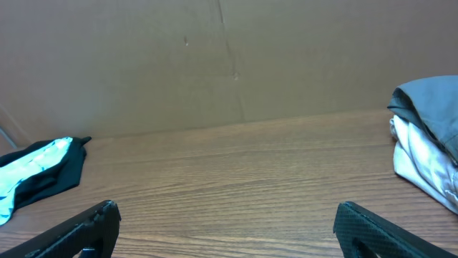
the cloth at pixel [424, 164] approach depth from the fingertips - 19 cm.
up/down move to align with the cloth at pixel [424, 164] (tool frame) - 10 cm down.
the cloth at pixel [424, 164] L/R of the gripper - Right.
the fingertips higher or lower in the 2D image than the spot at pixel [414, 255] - Higher.
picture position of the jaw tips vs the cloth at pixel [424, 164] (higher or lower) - Lower.
